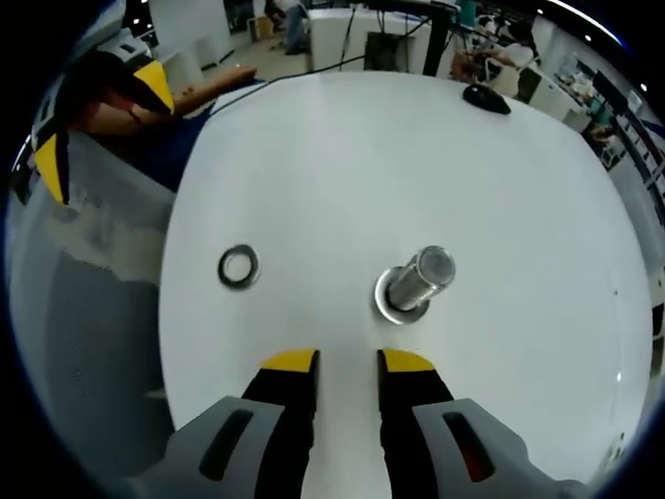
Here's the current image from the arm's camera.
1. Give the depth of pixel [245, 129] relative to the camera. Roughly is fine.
It's about 221 millimeters away.
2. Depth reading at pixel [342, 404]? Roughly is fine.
Pixel [342, 404] sits about 115 millimeters away.
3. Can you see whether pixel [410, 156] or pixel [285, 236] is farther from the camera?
Pixel [410, 156], I'd say.
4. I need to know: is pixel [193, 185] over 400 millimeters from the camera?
no
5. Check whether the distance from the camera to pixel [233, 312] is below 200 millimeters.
yes
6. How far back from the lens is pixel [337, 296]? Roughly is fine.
Maybe 143 millimeters.
